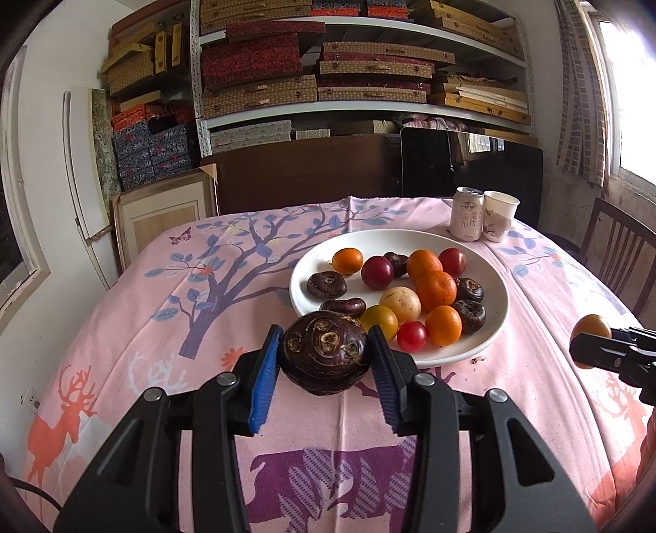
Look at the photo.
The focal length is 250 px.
Please report the distance between the lens and the spot at [486, 364].
Approximately 20 centimetres.
Please report the distance between the lens and the drink can at [468, 213].
Approximately 38 centimetres.
Please report the distance between the lens and the white plate at [498, 312].
Approximately 22 centimetres.
Please report the distance between the lens and the paper cup at [498, 215].
Approximately 37 centimetres.
Please report the distance between the lens and the spot at [169, 257].
Approximately 43 centimetres.
Please report the distance between the lens and the spot at [436, 67].
Approximately 107 centimetres.
For the spot at [294, 296] and the spot at [185, 306], which is farther from the camera?
The spot at [185, 306].
How far away does the spot at [401, 269] sit from the point where this was shot?
Approximately 31 centimetres.
